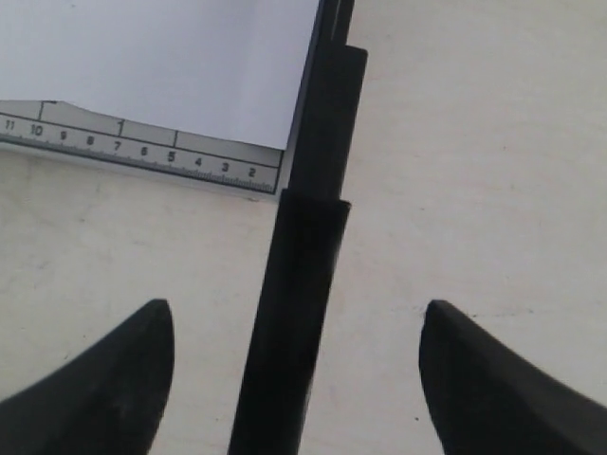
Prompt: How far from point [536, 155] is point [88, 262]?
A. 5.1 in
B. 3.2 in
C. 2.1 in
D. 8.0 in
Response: D. 8.0 in

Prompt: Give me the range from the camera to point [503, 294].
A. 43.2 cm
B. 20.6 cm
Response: B. 20.6 cm

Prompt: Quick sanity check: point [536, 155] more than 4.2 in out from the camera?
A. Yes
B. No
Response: A. Yes

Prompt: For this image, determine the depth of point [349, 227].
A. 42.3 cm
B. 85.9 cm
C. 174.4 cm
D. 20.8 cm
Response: D. 20.8 cm

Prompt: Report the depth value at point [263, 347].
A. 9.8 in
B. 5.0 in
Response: B. 5.0 in

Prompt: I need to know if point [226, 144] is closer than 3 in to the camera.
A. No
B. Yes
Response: A. No

